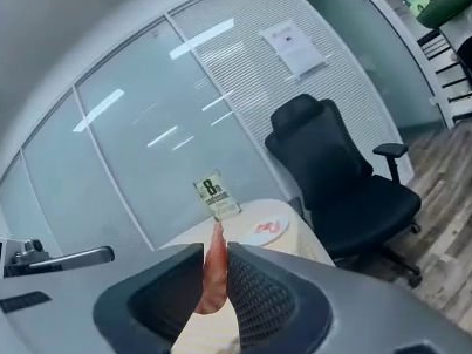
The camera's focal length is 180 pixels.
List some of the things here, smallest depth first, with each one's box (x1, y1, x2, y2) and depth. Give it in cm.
- white plate: [241, 216, 289, 246]; 51.1 cm
- black office chair: [265, 94, 422, 287]; 74.0 cm
- white paper sheet: [259, 20, 326, 77]; 118.9 cm

